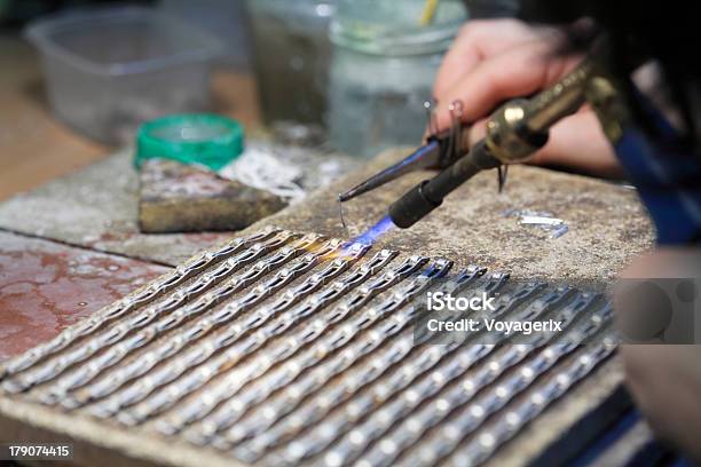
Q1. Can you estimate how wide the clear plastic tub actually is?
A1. 11.4 centimetres.

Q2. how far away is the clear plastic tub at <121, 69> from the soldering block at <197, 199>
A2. 28.8 centimetres.

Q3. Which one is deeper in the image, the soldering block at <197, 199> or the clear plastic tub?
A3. The clear plastic tub.

